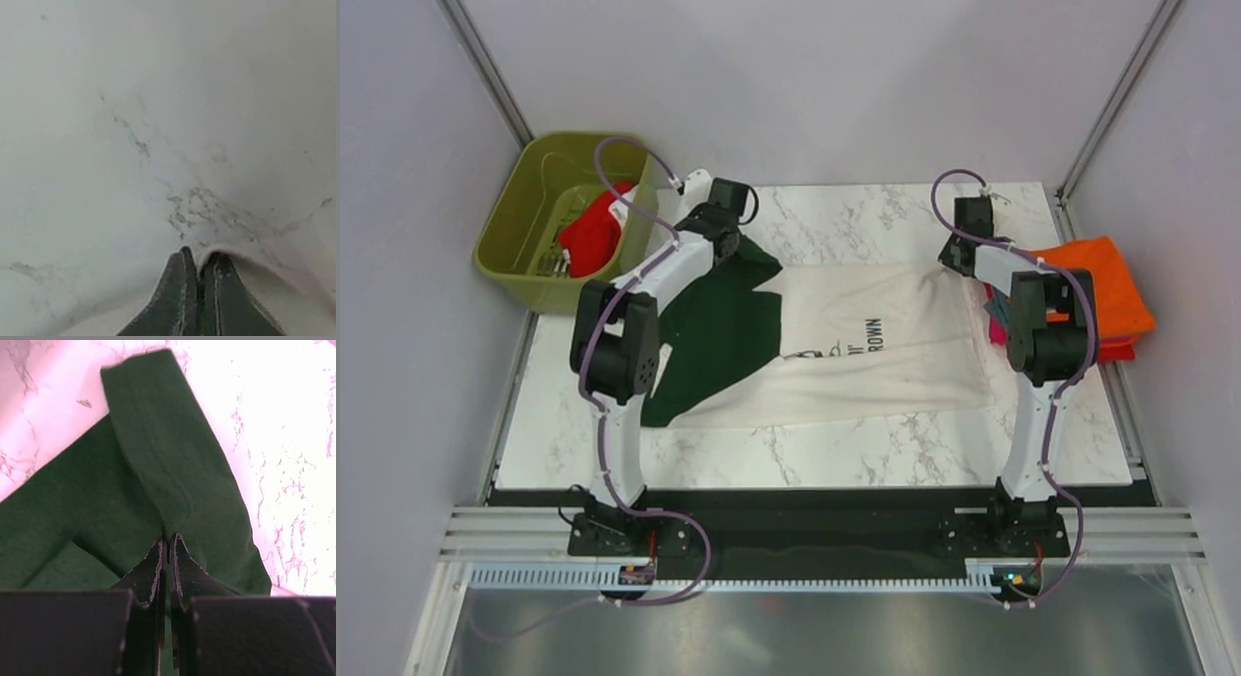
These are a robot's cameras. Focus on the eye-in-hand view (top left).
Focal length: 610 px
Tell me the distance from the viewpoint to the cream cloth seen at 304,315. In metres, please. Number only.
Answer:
0.154
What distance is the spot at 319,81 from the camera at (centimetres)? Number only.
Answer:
15.0
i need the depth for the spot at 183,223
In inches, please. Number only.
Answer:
6.4
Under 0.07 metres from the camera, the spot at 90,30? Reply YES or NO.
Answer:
NO
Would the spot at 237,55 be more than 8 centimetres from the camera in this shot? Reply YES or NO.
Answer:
YES
